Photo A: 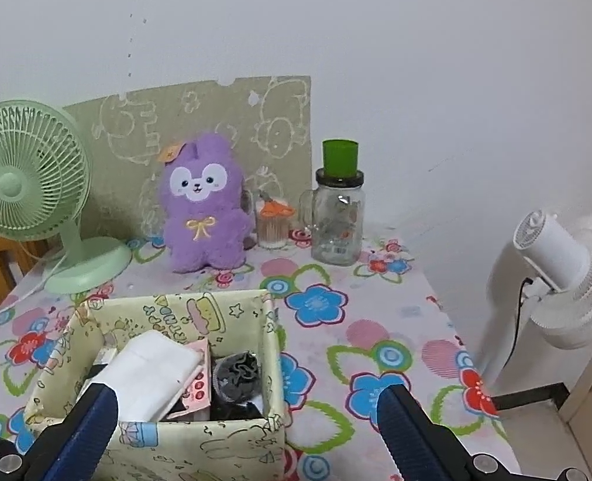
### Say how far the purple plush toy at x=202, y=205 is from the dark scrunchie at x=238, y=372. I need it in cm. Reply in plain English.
About 30.7cm.

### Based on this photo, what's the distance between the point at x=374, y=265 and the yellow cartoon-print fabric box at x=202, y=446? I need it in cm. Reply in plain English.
Estimated: 41.8cm.

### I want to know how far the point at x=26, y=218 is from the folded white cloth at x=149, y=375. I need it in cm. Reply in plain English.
That's roughly 32.2cm.

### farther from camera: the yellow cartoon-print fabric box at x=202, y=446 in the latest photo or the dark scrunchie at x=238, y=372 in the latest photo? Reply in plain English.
The dark scrunchie is the more distant one.

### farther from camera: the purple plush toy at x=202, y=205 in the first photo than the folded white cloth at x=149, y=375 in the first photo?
yes

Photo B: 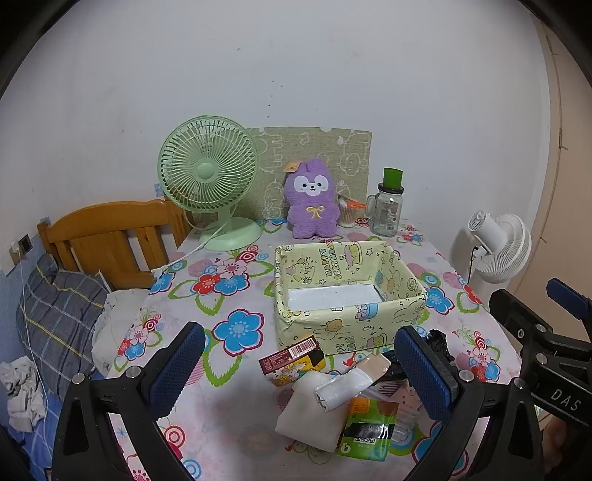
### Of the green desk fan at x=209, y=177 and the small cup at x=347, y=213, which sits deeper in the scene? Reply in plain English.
The more distant is the small cup.

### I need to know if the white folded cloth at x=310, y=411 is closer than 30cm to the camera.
yes

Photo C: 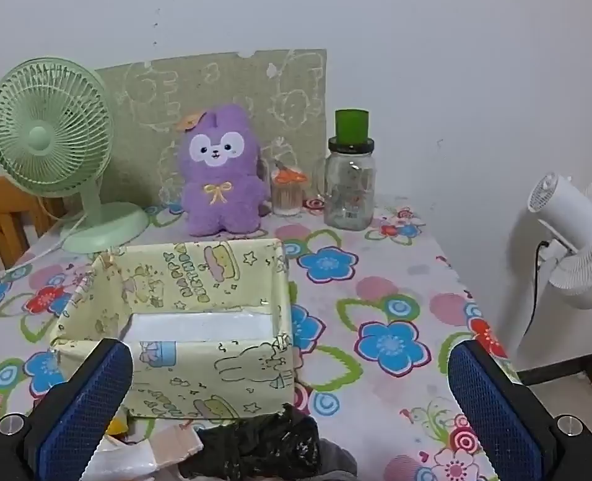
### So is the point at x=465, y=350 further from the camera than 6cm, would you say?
yes

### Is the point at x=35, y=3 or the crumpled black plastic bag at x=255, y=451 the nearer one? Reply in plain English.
The crumpled black plastic bag at x=255, y=451 sits closer.

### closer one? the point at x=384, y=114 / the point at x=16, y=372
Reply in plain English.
the point at x=16, y=372

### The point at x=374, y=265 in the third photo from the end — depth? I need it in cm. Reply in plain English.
That's 56.4cm.

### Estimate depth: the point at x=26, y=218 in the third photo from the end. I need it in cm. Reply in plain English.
I'd estimate 39.4cm.

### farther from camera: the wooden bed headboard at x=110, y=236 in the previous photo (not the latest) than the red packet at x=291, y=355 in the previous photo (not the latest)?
yes

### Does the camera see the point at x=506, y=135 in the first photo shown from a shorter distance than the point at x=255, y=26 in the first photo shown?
no

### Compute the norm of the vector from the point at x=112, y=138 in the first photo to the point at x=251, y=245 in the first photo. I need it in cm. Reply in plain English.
32.2cm

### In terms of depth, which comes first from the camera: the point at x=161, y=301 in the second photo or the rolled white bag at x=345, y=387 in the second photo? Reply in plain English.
It looks like the rolled white bag at x=345, y=387 in the second photo is nearer.

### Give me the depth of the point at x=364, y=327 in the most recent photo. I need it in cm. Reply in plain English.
Looks like 41.1cm.

